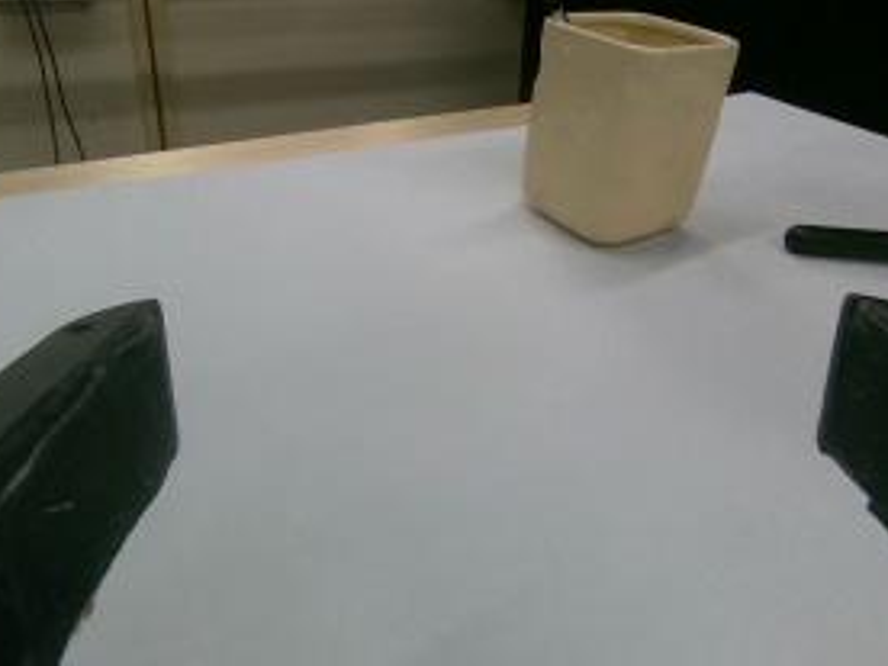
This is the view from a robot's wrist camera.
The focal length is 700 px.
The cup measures 10 centimeters across.
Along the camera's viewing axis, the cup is 33 centimeters out.
